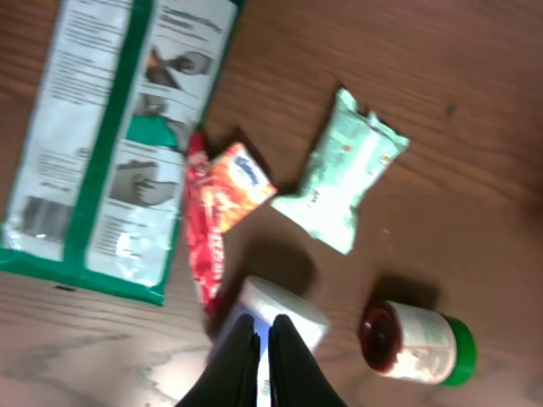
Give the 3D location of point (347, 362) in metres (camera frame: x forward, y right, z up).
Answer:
(0.378, 0.078, -0.163)

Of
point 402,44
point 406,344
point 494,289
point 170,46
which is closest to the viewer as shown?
point 170,46

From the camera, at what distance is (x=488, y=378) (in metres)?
0.42

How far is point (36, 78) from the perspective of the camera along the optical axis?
0.945 ft

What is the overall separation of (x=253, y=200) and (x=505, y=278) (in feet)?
1.03

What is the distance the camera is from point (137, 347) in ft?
1.06

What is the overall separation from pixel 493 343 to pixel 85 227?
1.464 ft

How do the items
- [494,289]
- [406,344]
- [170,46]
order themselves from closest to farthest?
[170,46], [406,344], [494,289]

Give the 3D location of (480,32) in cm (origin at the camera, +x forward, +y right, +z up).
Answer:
(39.0, 21.9, 18.0)

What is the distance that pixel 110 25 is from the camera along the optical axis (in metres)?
0.29

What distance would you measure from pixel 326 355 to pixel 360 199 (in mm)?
161

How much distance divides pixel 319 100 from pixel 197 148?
0.447 feet

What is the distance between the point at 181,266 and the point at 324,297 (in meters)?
0.14

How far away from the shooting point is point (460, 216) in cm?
40.0

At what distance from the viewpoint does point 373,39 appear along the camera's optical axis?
1.183 feet

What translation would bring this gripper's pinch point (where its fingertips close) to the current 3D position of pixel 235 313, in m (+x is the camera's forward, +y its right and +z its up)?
(0.204, -0.025, -0.056)

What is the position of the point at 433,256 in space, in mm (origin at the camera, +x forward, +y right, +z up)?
(395, 172, -56)

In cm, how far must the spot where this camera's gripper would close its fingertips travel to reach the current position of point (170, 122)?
22.2

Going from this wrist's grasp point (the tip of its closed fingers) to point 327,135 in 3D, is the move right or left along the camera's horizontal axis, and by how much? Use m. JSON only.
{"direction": "right", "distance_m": 0.053}

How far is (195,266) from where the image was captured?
303 millimetres

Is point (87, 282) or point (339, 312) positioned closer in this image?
point (87, 282)

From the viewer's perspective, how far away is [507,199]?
41.4 centimetres

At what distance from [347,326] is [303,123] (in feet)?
0.68

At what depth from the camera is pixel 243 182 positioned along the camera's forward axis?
12.02 inches

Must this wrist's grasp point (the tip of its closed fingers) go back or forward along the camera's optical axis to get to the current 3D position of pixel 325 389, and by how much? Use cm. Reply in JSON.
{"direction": "back", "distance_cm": 3.6}

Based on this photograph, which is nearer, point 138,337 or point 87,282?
point 87,282

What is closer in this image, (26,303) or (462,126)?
(26,303)
